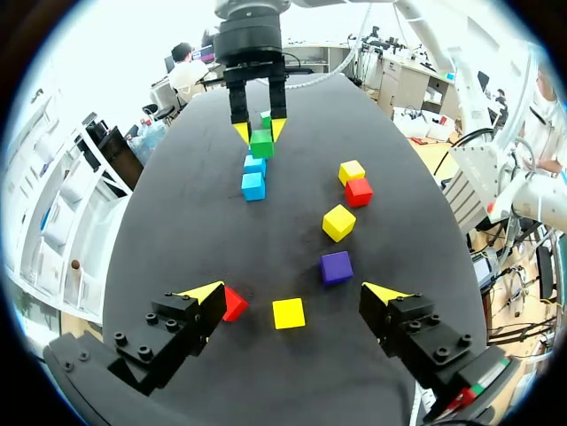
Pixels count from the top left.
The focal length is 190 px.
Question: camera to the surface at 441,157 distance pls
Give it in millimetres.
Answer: 1417mm

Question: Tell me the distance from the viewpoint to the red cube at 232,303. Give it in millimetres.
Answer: 180mm

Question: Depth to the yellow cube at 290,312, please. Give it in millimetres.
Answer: 173mm

